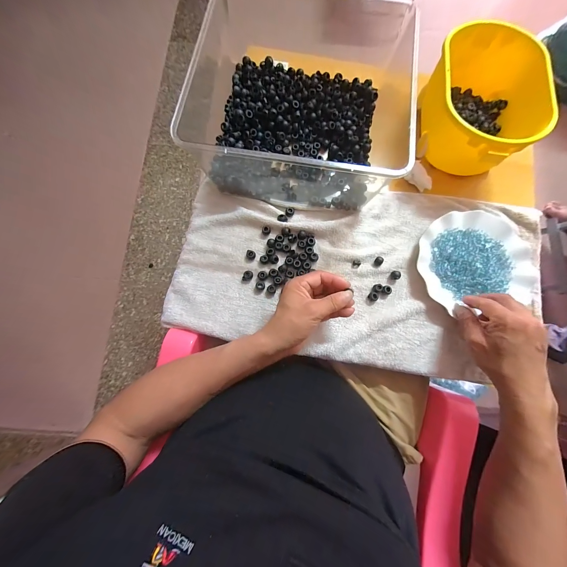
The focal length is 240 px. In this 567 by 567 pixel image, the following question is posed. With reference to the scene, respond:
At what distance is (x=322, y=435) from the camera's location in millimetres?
372

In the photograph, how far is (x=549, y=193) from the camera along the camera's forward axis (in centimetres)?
104.1

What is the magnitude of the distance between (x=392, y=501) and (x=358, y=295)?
0.287 meters

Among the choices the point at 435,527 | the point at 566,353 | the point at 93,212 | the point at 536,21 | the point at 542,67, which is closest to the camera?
the point at 435,527

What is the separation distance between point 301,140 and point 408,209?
23.6 centimetres

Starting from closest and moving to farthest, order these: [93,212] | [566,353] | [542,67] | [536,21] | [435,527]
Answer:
[435,527] < [542,67] < [93,212] < [566,353] < [536,21]

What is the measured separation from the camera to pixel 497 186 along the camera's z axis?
53.2 centimetres

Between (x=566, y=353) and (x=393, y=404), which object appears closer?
(x=393, y=404)

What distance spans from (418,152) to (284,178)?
0.841ft

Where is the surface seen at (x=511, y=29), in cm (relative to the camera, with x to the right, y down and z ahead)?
(37.5, -41.8, 39.7)

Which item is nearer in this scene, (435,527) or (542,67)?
(435,527)

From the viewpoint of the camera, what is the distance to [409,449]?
386mm

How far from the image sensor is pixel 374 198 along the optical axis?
43.2cm

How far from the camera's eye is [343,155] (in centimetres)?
43.7

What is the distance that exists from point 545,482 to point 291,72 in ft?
2.293

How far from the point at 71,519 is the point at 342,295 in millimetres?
358

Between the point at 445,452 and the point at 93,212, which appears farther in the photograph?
the point at 93,212

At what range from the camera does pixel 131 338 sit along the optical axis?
86.9 cm

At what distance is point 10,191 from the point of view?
36.9cm

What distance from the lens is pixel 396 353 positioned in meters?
0.380

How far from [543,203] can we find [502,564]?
1.312 m

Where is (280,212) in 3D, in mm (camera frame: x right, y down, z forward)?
(-6, -123, 422)

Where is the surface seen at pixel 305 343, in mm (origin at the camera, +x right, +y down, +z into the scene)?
(34, 95, 380)
